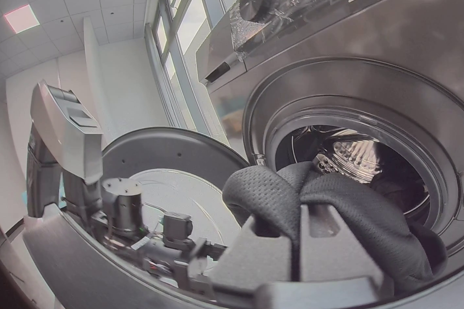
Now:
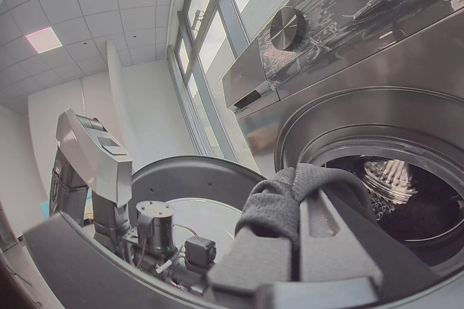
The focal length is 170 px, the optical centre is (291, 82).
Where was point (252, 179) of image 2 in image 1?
[221, 151]
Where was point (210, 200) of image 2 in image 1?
[180, 171]
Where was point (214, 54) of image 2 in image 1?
[193, 35]
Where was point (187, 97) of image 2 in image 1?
[164, 77]
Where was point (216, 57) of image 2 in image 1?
[195, 38]
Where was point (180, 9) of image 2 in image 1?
out of view
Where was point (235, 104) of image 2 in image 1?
[207, 77]
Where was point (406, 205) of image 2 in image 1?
[370, 184]
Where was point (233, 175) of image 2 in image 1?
[202, 146]
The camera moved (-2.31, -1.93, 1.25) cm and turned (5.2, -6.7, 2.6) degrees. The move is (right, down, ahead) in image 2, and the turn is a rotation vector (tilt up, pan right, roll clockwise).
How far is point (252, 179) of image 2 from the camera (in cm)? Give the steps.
Match in image 1: (221, 151)
Lens distortion: too large to triangulate
Estimated depth: about 31.8 cm
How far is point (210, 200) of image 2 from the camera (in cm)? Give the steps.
Match in image 1: (180, 171)
Lens distortion: too large to triangulate
Estimated depth: about 28.0 cm
